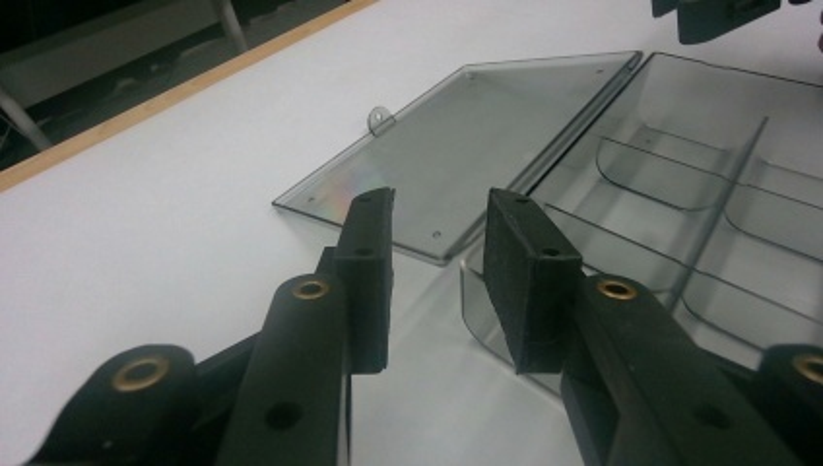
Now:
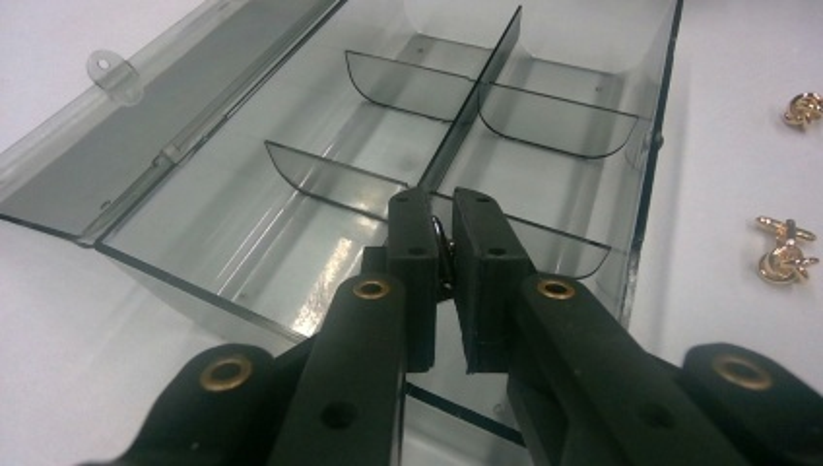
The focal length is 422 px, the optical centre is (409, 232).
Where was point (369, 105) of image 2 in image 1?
[606, 183]
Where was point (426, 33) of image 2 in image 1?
[653, 127]
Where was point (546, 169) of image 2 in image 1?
[792, 270]
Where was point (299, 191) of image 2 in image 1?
hidden
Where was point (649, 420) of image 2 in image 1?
on the gripper
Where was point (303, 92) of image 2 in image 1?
[570, 167]
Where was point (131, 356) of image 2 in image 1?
[419, 354]
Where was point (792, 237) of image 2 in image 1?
out of view
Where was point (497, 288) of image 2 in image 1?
on the gripper
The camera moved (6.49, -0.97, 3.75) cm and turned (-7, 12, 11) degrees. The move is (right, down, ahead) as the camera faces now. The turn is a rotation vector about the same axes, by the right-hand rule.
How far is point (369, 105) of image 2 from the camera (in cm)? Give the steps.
Match in image 1: (606, 183)
Lens distortion: small
Corrected for the turn = (606, 183) rotated by (7, -12, -11) degrees = (494, 108)
Shift in x = 494 - 369 = 125 px
Pixels from centre = 494 - 409 = 85 px
Depth = (focal length · move right - pixels from centre · move ahead) / shift = (422 · 6.49 - 85 · 3.75) / 125 = (2738.78 - 318.75) / 125 = 2420.03 / 125 = 19.4 cm
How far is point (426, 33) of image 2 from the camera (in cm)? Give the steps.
Match in image 1: (653, 127)
Lens distortion: small
Corrected for the turn = (653, 127) rotated by (7, -12, -11) degrees = (527, 47)
Shift in x = 527 - 426 = 101 px
Pixels from centre = 527 - 409 = 118 px
Depth = (focal length · move right - pixels from centre · move ahead) / shift = (422 · 6.49 - 118 · 3.75) / 101 = (2738.78 - 442.5) / 101 = 2296.28 / 101 = 22.7 cm
